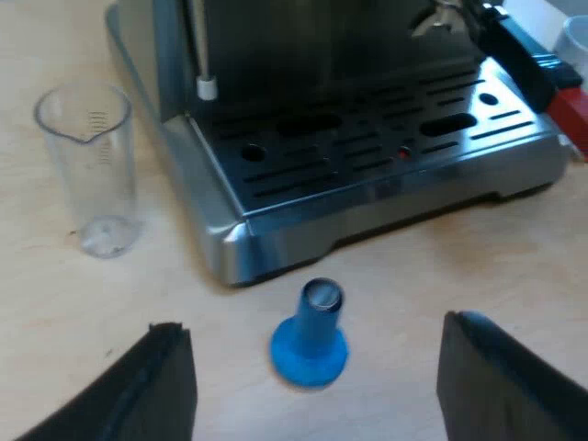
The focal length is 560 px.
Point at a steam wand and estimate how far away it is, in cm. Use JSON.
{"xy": [202, 55], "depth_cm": 37.9}
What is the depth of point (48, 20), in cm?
58.6
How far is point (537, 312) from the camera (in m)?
0.41
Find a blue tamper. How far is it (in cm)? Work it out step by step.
Pixel: (310, 335)
Edge pixels: (271, 337), (342, 331)
Size in the image = sqrt((342 - 271)^2 + (337 - 331)^2) = 71 px
Actual size ≈ 4.5 cm
Depth = focal length * actual size / size in the image = 560 * 4.5 / 71 = 35.5 cm
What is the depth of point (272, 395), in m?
0.34
